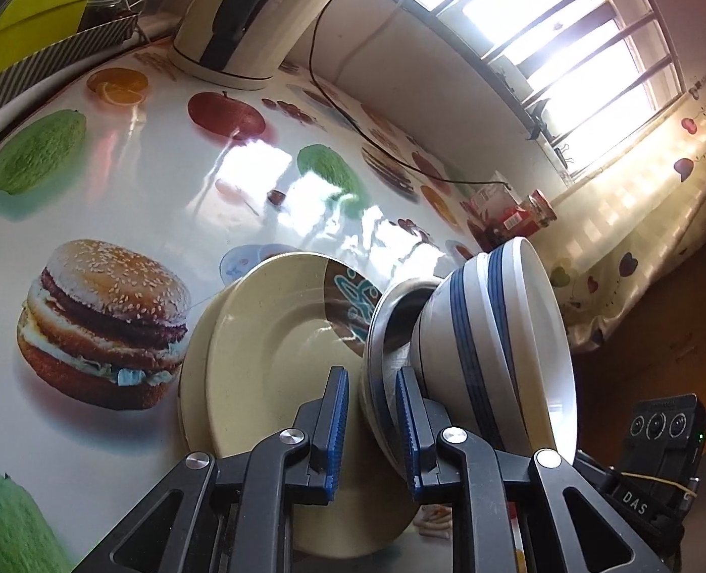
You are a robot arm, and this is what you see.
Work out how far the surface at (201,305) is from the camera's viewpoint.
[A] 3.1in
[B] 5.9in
[B] 5.9in
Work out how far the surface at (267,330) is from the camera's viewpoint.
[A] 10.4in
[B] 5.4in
[B] 5.4in
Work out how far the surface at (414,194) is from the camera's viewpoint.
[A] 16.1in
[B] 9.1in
[A] 16.1in
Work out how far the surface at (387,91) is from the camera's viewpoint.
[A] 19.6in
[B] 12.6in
[A] 19.6in
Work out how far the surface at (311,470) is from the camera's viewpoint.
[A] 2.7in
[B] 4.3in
[A] 2.7in
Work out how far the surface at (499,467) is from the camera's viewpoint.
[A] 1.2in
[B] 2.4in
[B] 2.4in
